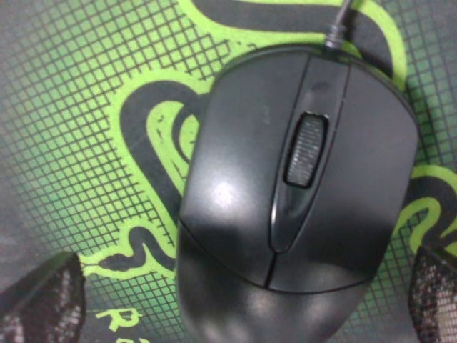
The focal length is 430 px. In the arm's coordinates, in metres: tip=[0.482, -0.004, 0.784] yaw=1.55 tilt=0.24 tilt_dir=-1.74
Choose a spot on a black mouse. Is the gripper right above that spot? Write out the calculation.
Black mouse: pixel (235, 179)
Where the gripper would land: (239, 280)
Offset right in the image ≈ -0.004 m
Offset up in the image ≈ 0.028 m
Image right, in the arm's axes = (cos(yaw), sin(yaw)) = (cos(1.55), sin(1.55)) = (0.021, 1.000)
Image up, in the arm's axes = (-sin(yaw), cos(yaw)) = (-1.000, 0.021)
Move = offset right × image right + offset up × image up = -0.004 × (0.021, 1.000) + 0.028 × (-1.000, 0.021) = (-0.028, -0.003) m
New position = tip + move = (0.482, -0.004) + (-0.028, -0.003) = (0.454, -0.007) m
Distance to move = √((-0.028)² + (-0.003)²) = 0.028 m
Lined up (within 0.02 m)? 0.028 ≥ 0.02, so no
